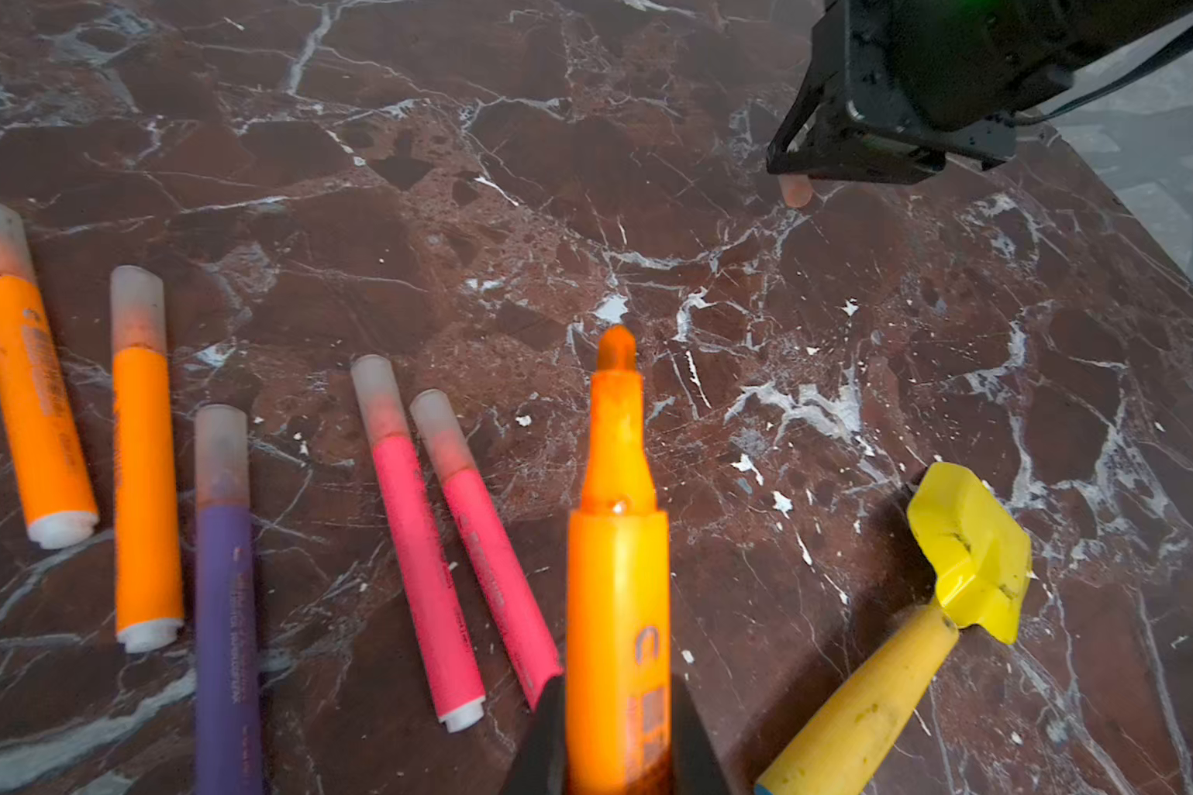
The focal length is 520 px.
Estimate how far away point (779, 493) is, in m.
0.252
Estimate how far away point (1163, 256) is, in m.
0.479
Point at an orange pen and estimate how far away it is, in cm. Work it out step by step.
Location: (615, 568)
Opposite edges: (568, 601), (669, 602)
Span in the image = √((669 - 568)² + (602 - 601)²) = 101 px
Physical span ≈ 1.4 cm
Distance from the camera = focal length × physical span / span in the image = 520 × 1.4 / 101 = 7.2 cm
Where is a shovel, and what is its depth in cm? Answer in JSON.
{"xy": [964, 546], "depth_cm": 23.2}
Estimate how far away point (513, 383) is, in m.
0.239
